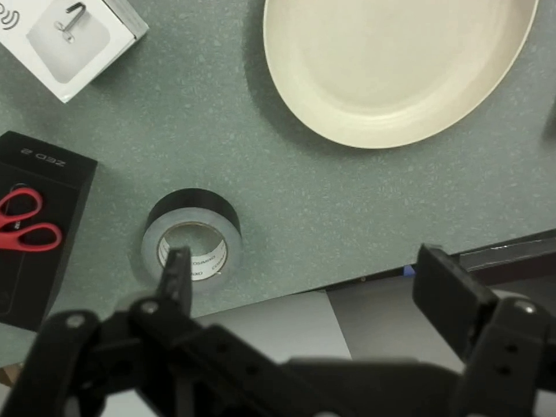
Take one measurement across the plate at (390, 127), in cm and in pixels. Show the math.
Actual size: about 23.6 cm
Opposite edges: (270, 74), (506, 74)
Apparent size = 506 - 270 = 236 px
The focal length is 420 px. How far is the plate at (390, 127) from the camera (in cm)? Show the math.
Distance = focal length * actual size / apparent size = 420 * 23.6 / 236 = 42.0 cm
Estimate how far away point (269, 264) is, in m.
0.557
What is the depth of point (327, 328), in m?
0.706
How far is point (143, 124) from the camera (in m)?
0.469
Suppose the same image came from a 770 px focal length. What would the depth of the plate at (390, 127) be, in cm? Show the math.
Distance = focal length * actual size / apparent size = 770 * 23.6 / 236 = 77.0 cm
